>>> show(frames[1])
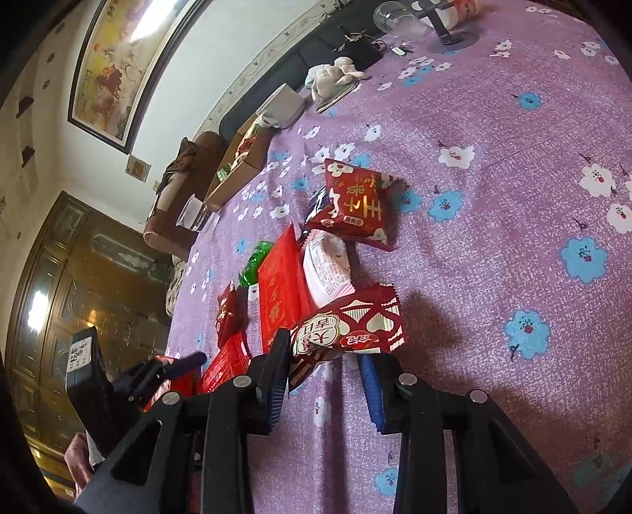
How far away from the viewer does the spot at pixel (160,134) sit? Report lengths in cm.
151.4
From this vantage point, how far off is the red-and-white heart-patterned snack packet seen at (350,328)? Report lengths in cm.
9.7
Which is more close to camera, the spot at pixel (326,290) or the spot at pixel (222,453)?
spot at pixel (222,453)
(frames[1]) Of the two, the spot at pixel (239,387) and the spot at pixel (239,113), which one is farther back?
spot at pixel (239,113)
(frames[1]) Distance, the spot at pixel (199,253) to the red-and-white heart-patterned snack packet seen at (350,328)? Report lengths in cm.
44.3
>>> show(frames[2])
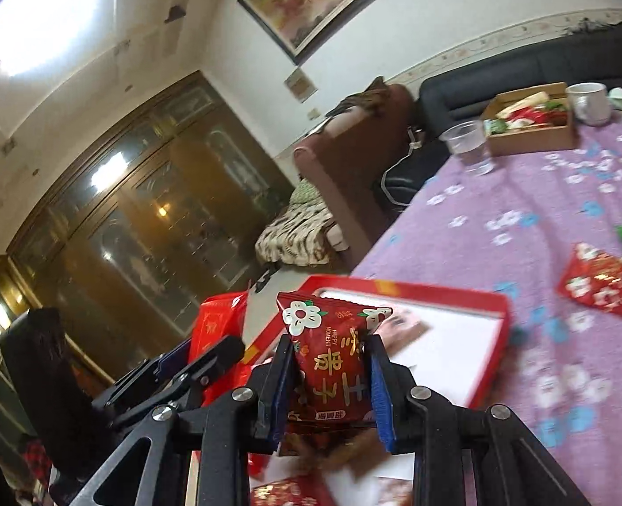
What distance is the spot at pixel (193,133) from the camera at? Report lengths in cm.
280.2
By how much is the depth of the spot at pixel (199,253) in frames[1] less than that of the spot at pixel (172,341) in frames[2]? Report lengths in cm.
220.6
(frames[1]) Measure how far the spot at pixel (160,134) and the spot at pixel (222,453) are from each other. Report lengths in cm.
237.3
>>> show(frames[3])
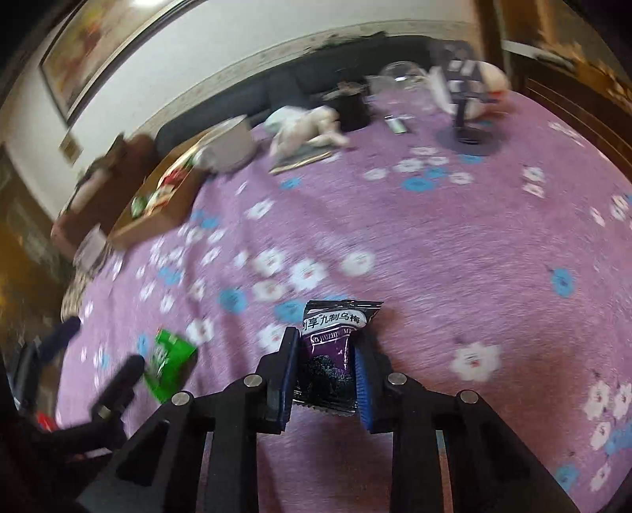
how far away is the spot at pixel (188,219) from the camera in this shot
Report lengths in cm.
28.1
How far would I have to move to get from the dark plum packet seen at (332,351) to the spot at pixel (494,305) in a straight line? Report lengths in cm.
9.6
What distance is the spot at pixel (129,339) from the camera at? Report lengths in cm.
18.4
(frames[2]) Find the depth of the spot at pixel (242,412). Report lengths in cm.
6.8
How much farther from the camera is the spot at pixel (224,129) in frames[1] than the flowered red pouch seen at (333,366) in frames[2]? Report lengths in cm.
128.6
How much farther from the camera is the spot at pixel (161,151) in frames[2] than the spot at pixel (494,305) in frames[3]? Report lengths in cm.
250.5
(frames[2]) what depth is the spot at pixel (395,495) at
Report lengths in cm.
9.6
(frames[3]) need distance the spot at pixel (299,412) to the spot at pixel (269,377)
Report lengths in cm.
4.9
